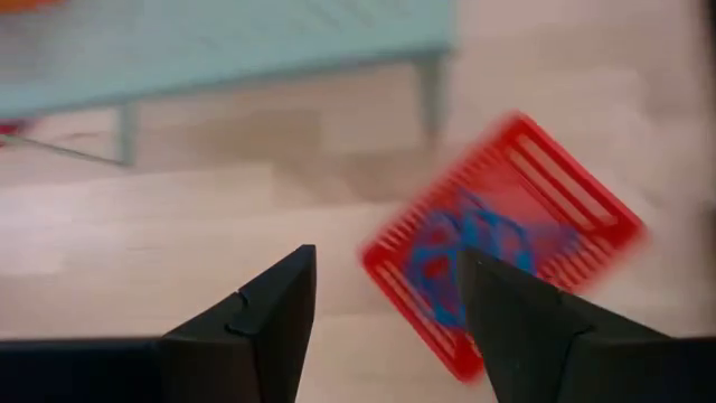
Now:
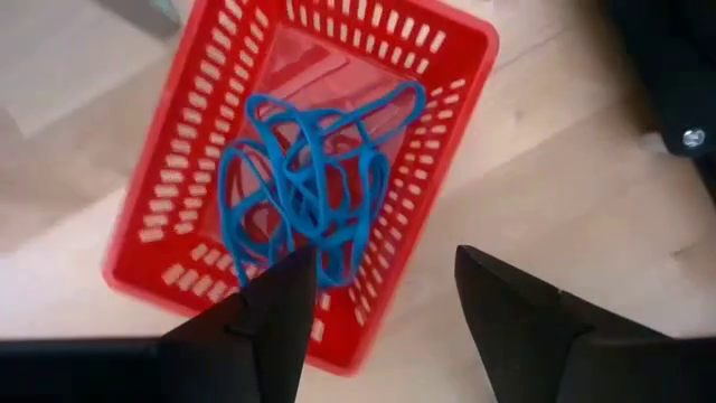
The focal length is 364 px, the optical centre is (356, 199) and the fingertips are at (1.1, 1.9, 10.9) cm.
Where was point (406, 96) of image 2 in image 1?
[564, 234]
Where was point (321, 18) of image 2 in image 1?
[533, 171]
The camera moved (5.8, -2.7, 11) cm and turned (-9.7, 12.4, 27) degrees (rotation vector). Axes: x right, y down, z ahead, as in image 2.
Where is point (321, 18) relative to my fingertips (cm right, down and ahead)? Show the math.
Same point in image 1: (533, 171)
Lens distortion: small
Without the rotation = (533, 171) rotated by (9.7, -12.4, -27) degrees = (407, 55)
Disparity in x = 407 - 321 = 86 px
Pixels from centre = 407 - 356 = 51 px
Depth = (focal length · move right - pixels from centre · move ahead) / disparity = (364 · 5.8 - 51 · 11) / 86 = (2111.2 - 561) / 86 = 1550.2 / 86 = 18.0 cm
Right of the camera = (x - centre x) · depth / focal length = (321 - 356) · 18.0 / 364 = -1.7 cm
Down from the camera = (y - centre y) · depth / focal length = (18 - 199) · 18.0 / 364 = -9.0 cm
Offset = (right, down, depth) - fingertips = (-1.7, -9.0, 18.0) - (1.1, 1.9, 10.9) = (-2.8, -10.9, 7.1) cm
Would the fingertips close on that exact spot? no
